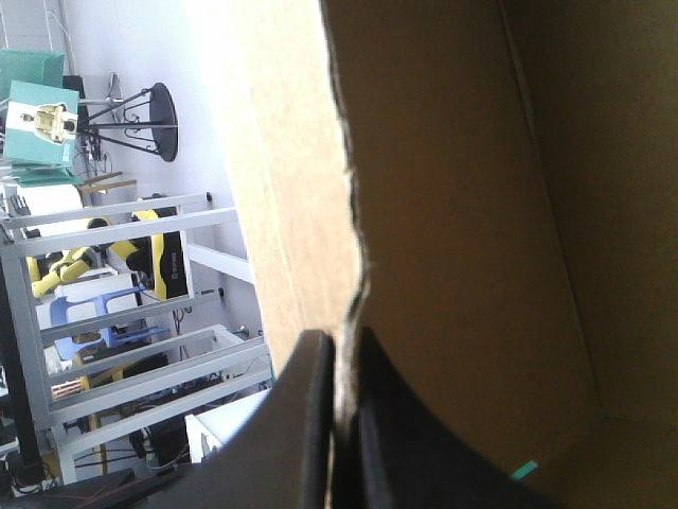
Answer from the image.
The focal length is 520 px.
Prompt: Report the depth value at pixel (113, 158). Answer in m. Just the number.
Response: 4.652

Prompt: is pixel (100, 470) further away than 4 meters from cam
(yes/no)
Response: No

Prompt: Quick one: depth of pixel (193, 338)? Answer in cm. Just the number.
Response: 307.5

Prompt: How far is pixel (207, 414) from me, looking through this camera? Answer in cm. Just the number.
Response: 178.8

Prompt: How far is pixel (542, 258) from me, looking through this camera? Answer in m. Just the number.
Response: 0.217

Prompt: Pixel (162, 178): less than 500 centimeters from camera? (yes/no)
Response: Yes

